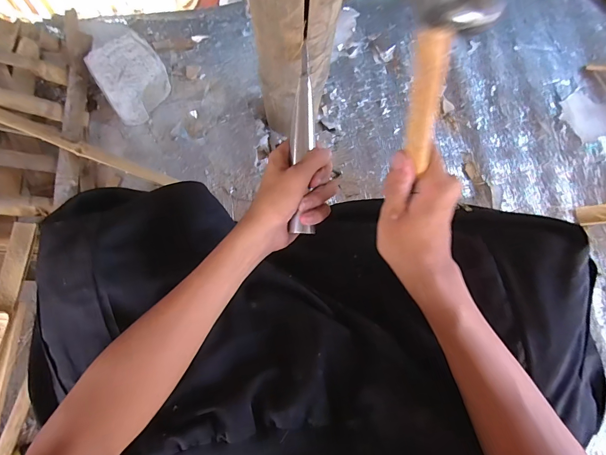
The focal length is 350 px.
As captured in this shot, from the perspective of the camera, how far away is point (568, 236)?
436 millimetres

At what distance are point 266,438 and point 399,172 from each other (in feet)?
0.999

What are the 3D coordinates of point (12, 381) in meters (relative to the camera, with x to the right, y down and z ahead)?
(-0.415, 0.220, 0.454)

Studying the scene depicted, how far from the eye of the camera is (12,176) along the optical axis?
520 mm

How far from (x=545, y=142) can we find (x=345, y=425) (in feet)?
2.046

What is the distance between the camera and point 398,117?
0.700 m

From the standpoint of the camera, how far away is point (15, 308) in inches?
18.25

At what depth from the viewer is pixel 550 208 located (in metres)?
0.670

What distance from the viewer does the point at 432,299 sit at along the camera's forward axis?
1.186 ft

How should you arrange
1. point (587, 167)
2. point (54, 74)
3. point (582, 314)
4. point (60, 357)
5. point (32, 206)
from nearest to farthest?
point (60, 357) < point (582, 314) < point (32, 206) < point (54, 74) < point (587, 167)

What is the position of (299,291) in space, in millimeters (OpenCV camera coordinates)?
(-6, 78, 425)

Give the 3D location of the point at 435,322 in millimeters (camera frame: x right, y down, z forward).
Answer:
(130, 94, 366)

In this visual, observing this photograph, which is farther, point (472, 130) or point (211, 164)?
point (472, 130)

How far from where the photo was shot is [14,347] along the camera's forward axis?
1.502 ft

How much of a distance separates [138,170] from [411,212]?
0.472 metres

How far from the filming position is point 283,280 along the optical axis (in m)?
0.434

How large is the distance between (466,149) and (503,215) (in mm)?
268

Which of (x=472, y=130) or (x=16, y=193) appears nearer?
(x=16, y=193)

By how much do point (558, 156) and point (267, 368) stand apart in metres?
0.648

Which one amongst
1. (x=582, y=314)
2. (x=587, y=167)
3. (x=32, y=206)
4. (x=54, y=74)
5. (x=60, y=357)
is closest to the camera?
(x=60, y=357)

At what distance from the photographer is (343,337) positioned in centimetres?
42.7

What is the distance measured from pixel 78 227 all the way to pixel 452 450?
47.8cm

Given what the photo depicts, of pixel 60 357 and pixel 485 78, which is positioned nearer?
pixel 60 357
